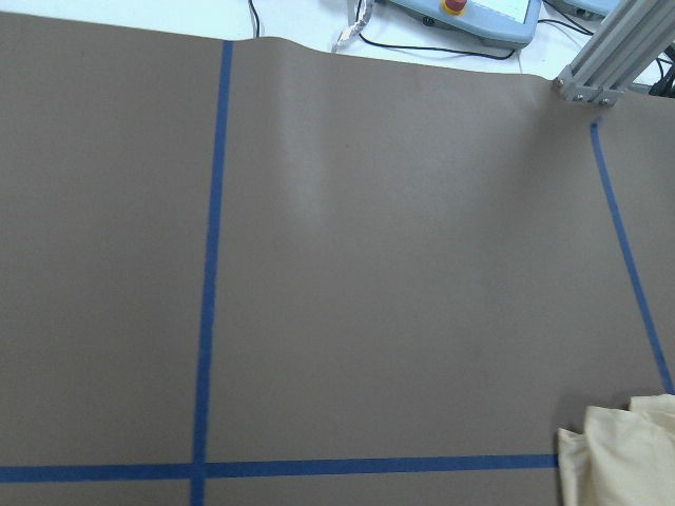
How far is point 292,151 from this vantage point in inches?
18.05

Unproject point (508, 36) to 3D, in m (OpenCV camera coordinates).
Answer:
(0.243, -0.313, 0.698)

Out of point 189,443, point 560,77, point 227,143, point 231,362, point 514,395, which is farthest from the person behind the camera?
point 560,77

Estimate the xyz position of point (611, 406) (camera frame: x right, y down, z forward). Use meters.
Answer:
(0.231, 0.128, 0.414)

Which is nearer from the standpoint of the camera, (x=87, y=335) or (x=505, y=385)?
(x=87, y=335)

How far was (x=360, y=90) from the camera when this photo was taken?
0.503 meters

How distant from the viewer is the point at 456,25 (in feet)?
2.280

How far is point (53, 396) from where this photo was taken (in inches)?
13.47

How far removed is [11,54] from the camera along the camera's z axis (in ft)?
1.459

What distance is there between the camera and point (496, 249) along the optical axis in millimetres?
455

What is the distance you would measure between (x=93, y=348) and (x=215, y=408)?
0.100 meters

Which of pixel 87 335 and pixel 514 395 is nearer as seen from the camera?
pixel 87 335

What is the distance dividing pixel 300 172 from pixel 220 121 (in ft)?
0.291

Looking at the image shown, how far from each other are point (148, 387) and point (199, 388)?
0.036 meters

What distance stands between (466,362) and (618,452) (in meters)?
0.136

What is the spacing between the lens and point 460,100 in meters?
0.521

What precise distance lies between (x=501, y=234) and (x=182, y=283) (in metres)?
0.289

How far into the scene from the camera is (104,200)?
0.406m

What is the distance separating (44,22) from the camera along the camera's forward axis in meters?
0.465

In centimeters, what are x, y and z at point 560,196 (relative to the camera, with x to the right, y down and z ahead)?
(22.4, -6.0, 49.4)

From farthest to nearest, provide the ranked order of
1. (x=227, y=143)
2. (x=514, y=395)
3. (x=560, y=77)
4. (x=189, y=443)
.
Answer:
(x=560, y=77) > (x=227, y=143) > (x=514, y=395) > (x=189, y=443)

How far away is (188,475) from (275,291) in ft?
0.484
